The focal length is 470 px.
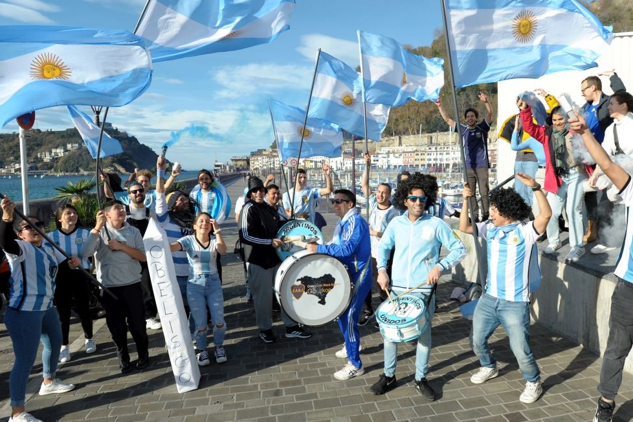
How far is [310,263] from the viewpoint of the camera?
4.90 m

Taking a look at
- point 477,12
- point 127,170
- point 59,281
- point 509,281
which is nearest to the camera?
point 509,281

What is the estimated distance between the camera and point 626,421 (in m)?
3.73

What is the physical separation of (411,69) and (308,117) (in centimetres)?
222

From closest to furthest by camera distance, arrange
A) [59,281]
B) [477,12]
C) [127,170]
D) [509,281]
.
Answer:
[509,281], [477,12], [59,281], [127,170]

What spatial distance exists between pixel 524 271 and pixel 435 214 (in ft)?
9.28

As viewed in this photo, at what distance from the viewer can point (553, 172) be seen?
595cm

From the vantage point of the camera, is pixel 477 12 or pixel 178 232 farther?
pixel 178 232

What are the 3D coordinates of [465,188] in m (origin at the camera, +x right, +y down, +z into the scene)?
(1.52, -0.23, 4.63)

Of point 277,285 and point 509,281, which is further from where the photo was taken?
point 277,285

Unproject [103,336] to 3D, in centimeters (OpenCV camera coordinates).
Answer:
(-291, 172, 670)

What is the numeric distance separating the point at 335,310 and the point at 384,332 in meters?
0.72

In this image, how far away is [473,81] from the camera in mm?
5027

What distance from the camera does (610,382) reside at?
11.6 ft

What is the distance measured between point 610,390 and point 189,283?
4.28 meters

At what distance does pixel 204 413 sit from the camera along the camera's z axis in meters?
4.37

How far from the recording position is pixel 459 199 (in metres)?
17.2

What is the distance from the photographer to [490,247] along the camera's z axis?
4.20 m

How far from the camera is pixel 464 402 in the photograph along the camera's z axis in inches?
168

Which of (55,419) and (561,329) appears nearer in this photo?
(55,419)

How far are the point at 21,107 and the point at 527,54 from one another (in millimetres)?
5067

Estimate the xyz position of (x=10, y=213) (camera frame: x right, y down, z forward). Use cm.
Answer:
(-270, 2, 435)

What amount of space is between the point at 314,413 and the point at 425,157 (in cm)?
3657
